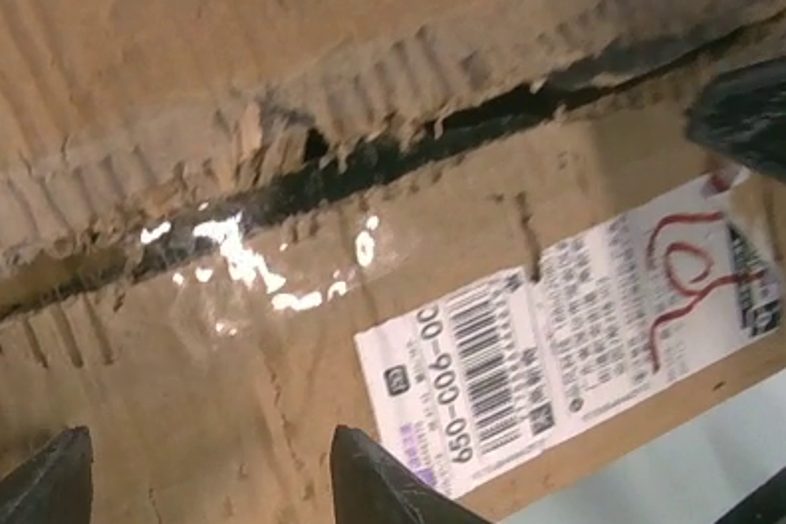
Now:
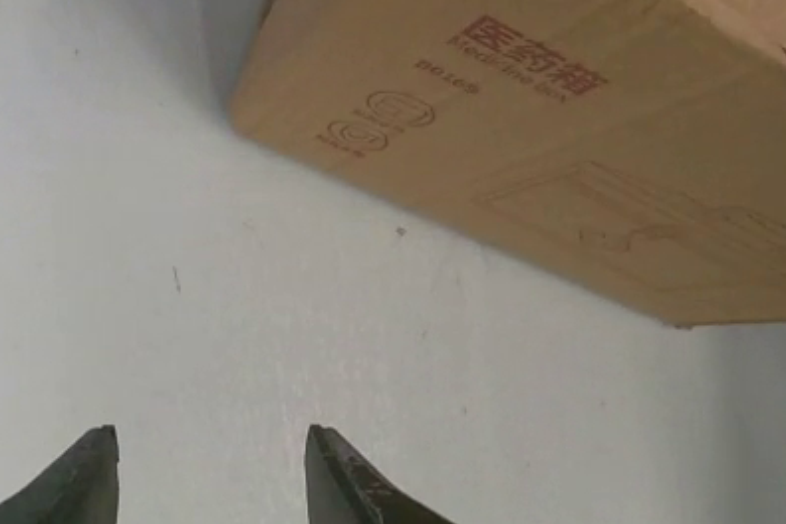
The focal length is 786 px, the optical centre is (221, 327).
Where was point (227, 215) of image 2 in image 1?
out of view
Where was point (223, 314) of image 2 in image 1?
hidden
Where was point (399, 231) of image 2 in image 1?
hidden
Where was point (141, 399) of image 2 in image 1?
out of view
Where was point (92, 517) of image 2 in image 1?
on the gripper
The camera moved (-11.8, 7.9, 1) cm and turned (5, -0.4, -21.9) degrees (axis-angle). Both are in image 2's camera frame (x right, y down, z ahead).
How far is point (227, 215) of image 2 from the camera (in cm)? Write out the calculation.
Match in image 1: out of view, so can't triangulate
Depth ≈ 32.8 cm
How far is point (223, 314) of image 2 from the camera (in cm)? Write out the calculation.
Match in image 1: hidden, so can't triangulate
Depth ≈ 32.8 cm
